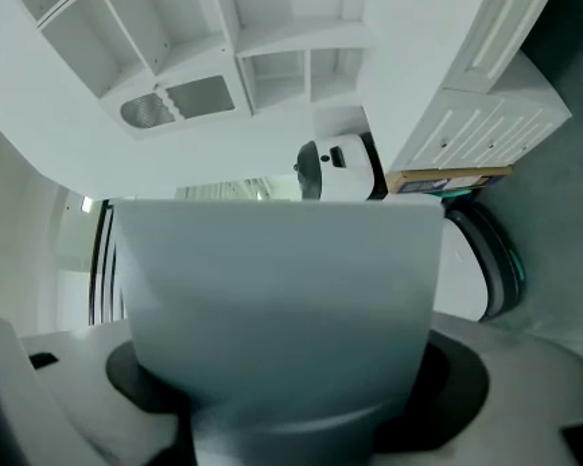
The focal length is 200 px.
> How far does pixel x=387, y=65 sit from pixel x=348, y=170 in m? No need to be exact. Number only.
0.59
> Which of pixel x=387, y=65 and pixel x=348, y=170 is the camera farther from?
pixel x=348, y=170
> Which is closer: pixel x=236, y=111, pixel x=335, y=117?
pixel x=236, y=111
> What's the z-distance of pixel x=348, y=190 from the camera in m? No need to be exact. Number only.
1.04
